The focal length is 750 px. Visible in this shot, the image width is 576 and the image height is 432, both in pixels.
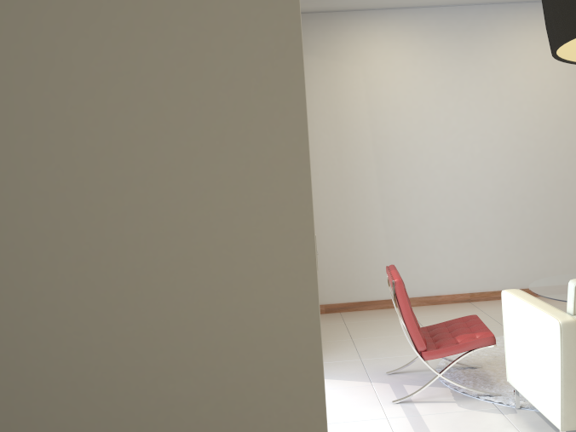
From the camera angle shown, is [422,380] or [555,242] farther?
[555,242]

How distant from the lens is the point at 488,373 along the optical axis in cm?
546

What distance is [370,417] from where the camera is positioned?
188 inches

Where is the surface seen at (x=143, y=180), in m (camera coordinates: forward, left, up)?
(2.13, 0.40, 0.10)

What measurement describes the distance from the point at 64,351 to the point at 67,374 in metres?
0.06

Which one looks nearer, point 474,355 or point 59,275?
point 59,275

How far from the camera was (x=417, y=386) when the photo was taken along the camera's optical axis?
17.5ft

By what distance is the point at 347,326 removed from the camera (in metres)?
7.36

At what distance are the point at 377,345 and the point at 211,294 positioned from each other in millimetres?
4588

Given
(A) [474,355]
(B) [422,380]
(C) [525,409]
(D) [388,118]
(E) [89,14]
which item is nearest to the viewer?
(E) [89,14]

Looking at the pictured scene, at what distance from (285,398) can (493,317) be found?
18.0 ft

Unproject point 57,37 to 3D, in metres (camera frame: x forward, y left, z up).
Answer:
(2.10, 0.64, 0.49)

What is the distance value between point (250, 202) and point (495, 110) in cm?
636

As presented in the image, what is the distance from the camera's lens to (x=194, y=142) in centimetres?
213

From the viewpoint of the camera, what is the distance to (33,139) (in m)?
2.12

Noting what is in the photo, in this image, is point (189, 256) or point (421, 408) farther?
point (421, 408)

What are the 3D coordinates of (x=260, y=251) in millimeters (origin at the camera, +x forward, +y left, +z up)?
(2152, 77, -100)

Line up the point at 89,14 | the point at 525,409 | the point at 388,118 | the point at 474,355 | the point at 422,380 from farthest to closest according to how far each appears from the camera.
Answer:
the point at 388,118
the point at 474,355
the point at 422,380
the point at 525,409
the point at 89,14

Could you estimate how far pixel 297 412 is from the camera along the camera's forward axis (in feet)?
7.17

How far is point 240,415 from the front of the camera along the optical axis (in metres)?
2.18

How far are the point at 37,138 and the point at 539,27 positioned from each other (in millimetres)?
6956

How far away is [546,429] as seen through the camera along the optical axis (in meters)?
4.34

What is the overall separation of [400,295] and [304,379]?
2.85m
